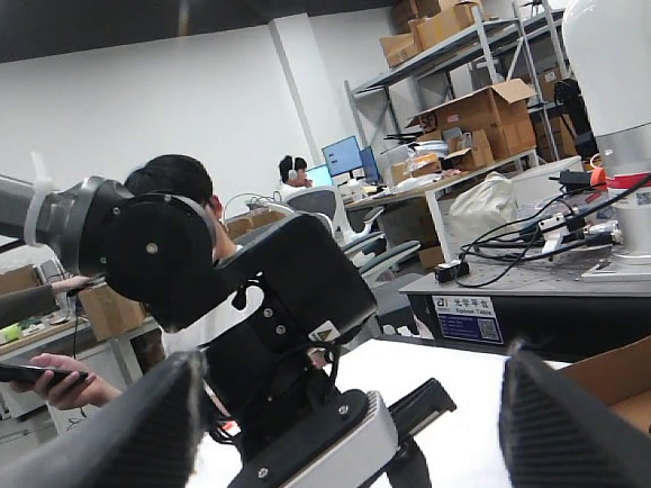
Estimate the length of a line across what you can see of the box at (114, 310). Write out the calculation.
Physical span ≈ 19.9 cm
Endpoints: (103, 284), (123, 332)
Span in pixels = √((123 − 103)² + (332 − 284)²) = 52 px
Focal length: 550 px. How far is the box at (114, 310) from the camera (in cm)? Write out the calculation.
Distance from the camera = focal length × physical span / span in pixels = 550 × 19.9 / 52 = 210.5 cm
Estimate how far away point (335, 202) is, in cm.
358.8
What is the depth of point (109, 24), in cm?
373.6
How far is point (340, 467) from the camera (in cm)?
22.8
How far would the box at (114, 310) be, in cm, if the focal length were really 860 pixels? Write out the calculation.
Distance from the camera = focal length × physical span / span in pixels = 860 × 19.9 / 52 = 329.1 cm
